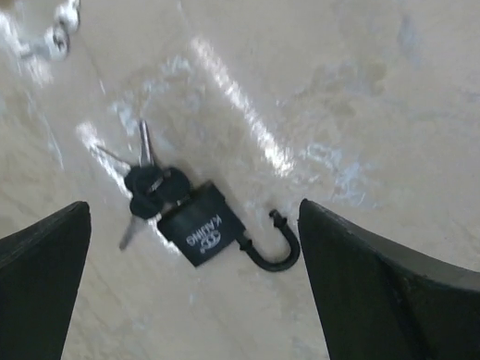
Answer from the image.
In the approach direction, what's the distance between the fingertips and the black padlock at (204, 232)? 58 mm
